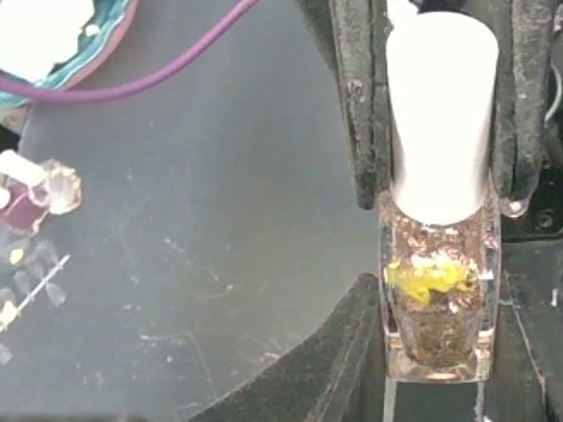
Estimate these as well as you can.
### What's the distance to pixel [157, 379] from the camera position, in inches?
21.8 inches

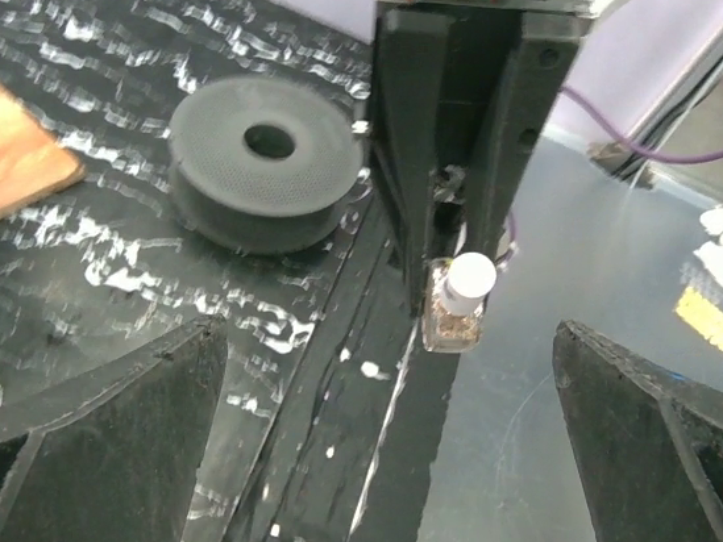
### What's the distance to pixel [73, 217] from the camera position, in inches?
22.4 inches

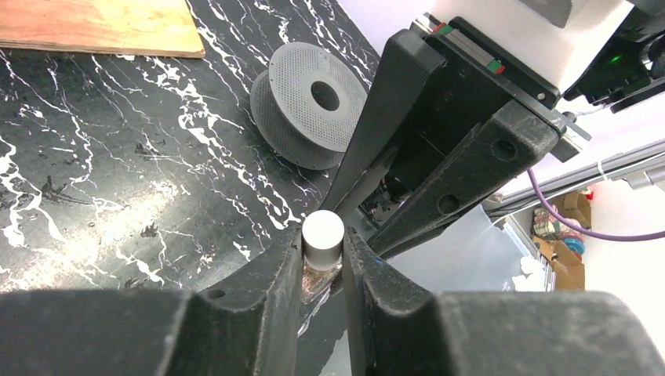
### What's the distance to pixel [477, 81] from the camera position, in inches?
4.9 inches

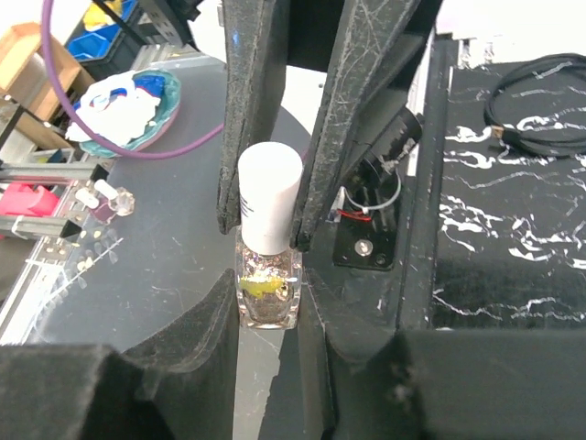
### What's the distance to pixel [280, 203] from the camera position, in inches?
3.9 inches

